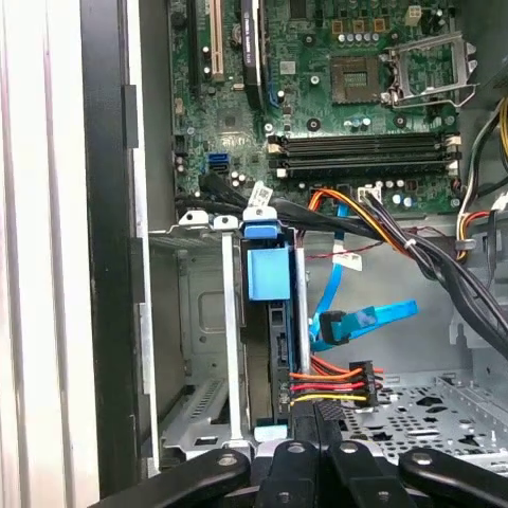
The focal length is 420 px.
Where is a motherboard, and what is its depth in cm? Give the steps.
Location: (303, 95)
Edges: (174, 107), (457, 107)
Size in pixels = 457 - 174 = 283 px
Real size ≈ 24.2 cm
Distance from the camera = focal length * real size / size in pixels = 420 * 24.2 / 283 = 35.9 cm
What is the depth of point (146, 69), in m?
0.299
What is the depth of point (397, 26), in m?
0.362
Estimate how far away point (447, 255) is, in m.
0.294
